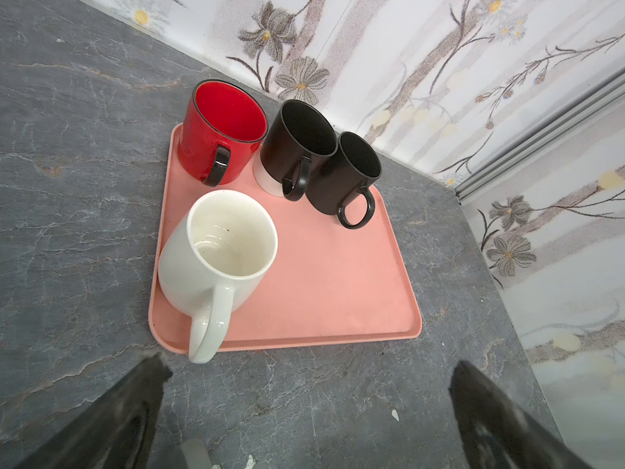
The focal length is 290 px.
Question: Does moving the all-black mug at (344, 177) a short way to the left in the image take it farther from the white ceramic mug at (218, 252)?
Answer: no

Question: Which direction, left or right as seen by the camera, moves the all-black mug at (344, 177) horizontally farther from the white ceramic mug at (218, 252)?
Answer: right

